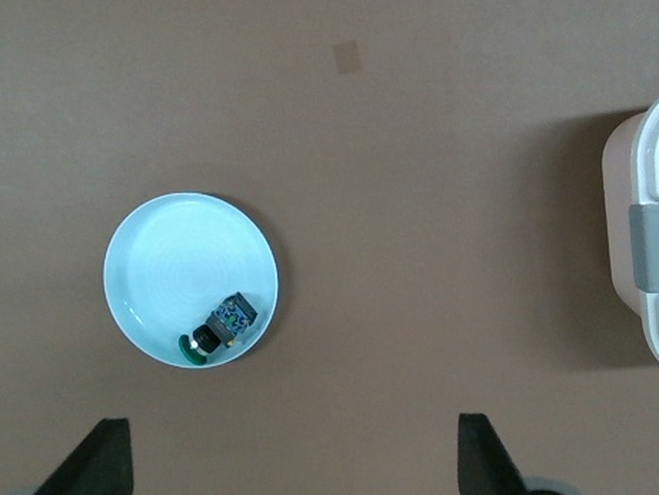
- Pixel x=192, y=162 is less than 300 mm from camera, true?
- No
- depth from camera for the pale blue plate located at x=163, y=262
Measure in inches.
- 23.3 in
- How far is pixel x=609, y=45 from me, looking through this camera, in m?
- 0.515 m
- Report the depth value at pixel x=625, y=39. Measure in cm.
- 51.3 cm
